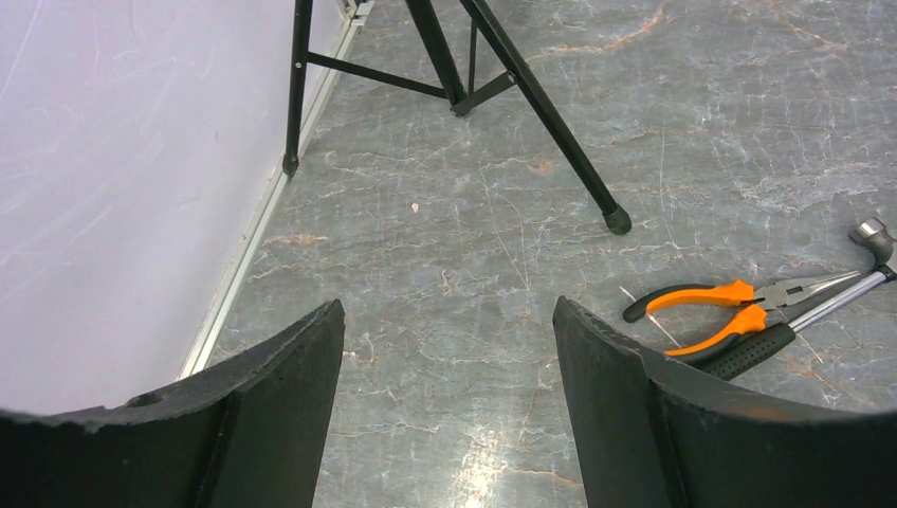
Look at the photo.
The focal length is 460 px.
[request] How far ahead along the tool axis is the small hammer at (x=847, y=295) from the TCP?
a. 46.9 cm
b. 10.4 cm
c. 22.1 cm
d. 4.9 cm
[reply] b. 10.4 cm
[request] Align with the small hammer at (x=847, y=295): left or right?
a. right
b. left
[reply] a. right
